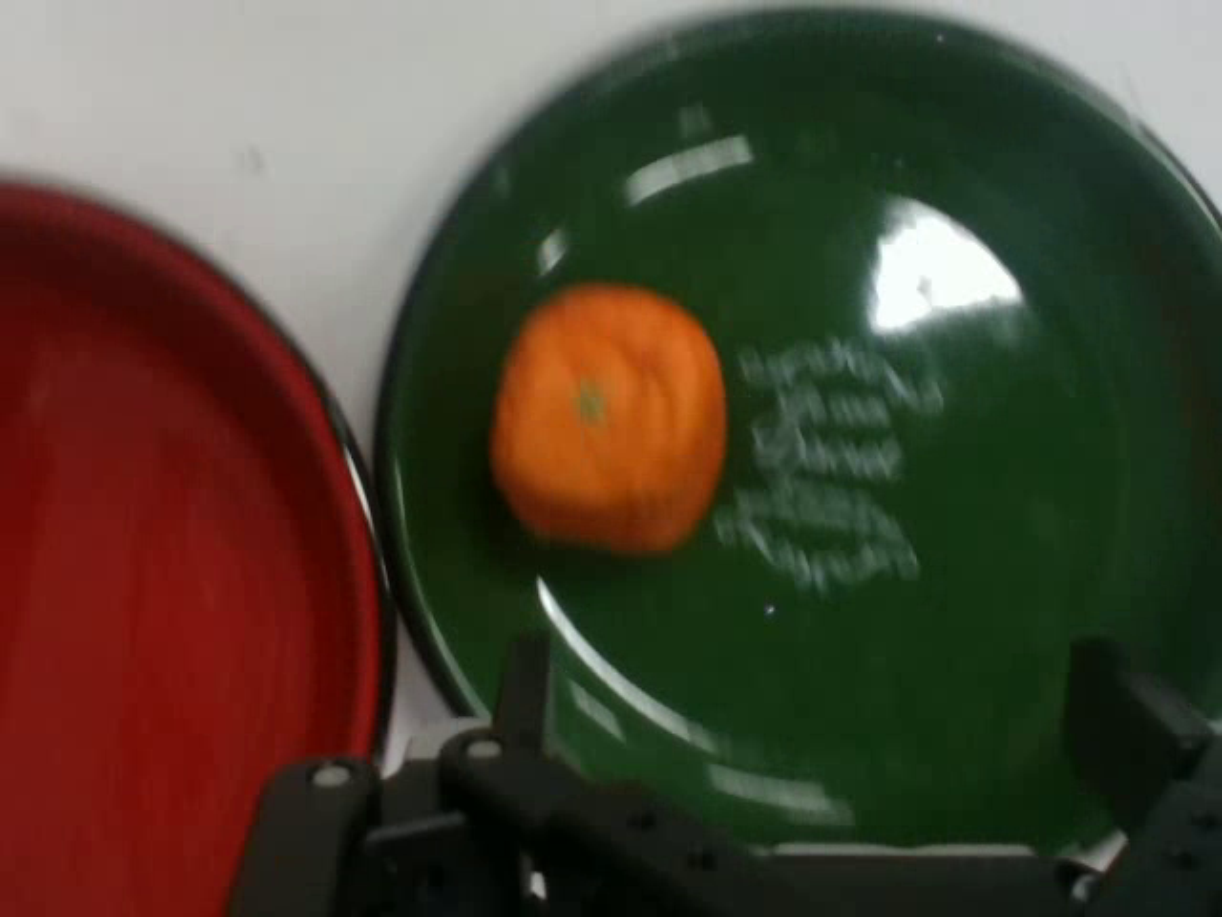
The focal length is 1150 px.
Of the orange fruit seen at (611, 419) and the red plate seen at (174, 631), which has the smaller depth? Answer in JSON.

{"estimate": "orange fruit"}

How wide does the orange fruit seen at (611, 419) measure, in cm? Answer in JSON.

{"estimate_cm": 5.9}

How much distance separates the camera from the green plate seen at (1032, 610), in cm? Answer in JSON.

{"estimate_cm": 30.4}

